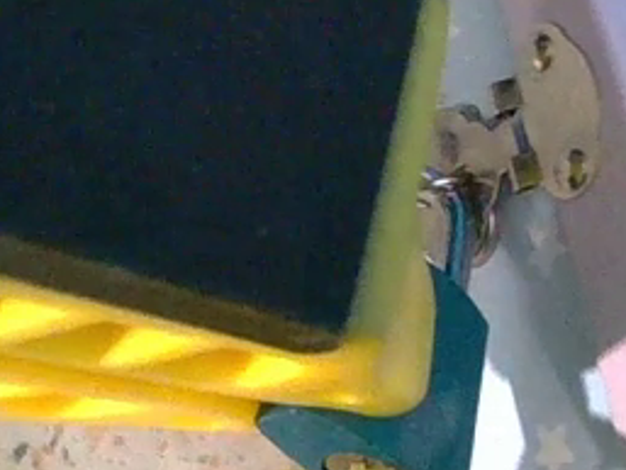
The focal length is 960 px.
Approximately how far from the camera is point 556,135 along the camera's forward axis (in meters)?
0.117

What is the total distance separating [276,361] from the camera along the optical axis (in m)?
0.063

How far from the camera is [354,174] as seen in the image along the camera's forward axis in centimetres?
6.2

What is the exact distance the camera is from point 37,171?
0.146ft

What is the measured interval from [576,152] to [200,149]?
0.245 ft

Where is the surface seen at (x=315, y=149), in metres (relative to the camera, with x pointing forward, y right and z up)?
(0.058, 0.000, 0.005)

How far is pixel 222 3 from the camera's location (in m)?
0.053

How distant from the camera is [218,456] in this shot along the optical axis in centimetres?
16.5

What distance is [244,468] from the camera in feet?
0.543

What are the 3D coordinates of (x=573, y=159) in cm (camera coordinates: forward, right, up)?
(11.5, 3.2, 0.9)

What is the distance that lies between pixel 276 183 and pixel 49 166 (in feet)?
0.047

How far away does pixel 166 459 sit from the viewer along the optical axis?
0.162 metres

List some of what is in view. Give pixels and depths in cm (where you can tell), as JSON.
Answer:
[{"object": "key", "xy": [337, 466], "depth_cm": 9.4}, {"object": "padlock", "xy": [449, 403]}]
